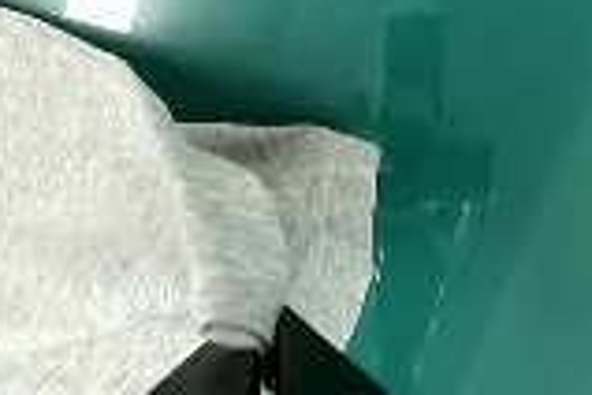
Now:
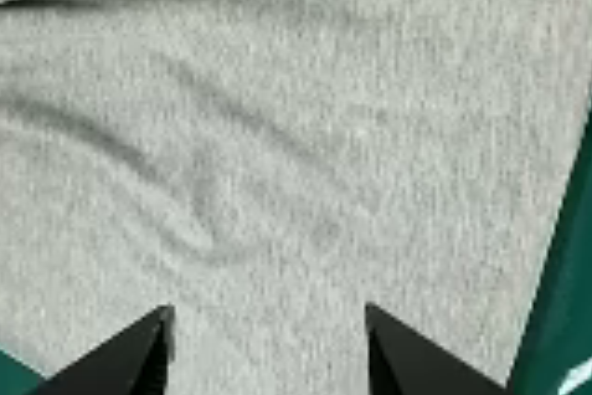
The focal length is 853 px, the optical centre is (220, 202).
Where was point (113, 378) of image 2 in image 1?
on the gripper
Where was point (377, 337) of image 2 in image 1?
on the gripper
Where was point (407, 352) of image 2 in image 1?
on the gripper
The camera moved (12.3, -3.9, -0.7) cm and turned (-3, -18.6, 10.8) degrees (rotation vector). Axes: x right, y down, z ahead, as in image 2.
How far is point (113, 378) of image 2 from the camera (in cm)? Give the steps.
Same point in image 1: it moves with the camera, so can't triangulate
Depth by eye ≈ 13.3 cm
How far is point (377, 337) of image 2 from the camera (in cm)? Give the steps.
Same point in image 1: it moves with the camera, so can't triangulate
Depth by eye ≈ 14.8 cm
